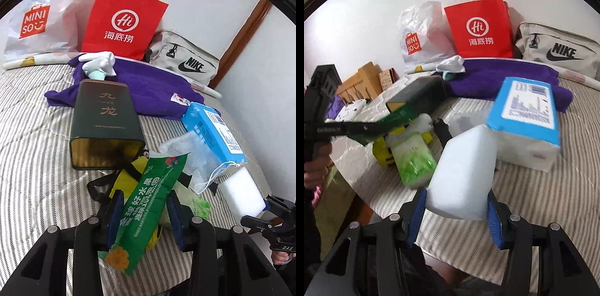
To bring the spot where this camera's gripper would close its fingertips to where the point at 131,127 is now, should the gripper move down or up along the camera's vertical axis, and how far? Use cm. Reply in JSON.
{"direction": "up", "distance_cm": 6.6}

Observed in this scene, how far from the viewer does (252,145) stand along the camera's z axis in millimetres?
573

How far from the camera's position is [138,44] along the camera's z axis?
1.277 feet

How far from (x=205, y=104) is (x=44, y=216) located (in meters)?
0.555

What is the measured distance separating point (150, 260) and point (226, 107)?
0.821 metres

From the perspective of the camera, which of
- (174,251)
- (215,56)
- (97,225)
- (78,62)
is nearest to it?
(97,225)

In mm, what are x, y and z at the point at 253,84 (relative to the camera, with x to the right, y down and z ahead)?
(552, -348, 518)

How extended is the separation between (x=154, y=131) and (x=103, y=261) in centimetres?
22.3

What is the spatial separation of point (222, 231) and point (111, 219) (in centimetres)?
6.9

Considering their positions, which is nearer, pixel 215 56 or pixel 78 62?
pixel 78 62

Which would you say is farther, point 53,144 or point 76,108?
point 53,144

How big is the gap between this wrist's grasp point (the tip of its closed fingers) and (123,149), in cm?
5.4

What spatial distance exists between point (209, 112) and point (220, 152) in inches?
4.08

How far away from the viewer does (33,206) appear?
10.8 cm

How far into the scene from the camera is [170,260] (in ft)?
0.437

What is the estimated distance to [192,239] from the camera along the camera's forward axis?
6.4 cm

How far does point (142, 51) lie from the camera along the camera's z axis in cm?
41.9

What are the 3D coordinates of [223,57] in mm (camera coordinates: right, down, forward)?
(444, -547, 613)

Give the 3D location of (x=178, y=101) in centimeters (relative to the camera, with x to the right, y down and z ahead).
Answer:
(7.9, -12.4, 35.3)

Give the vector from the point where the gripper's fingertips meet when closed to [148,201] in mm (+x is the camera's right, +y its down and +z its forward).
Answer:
(2, -2, -23)

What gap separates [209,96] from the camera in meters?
0.578

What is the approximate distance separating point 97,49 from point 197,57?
15.13 inches

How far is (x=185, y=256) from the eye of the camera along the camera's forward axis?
0.141m

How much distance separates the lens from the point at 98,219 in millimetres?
71

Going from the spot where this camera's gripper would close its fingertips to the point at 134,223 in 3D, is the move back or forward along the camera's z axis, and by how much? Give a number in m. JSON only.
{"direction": "back", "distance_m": 0.033}

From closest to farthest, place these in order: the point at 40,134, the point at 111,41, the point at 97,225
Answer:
the point at 97,225
the point at 40,134
the point at 111,41

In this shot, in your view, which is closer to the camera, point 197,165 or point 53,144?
point 53,144
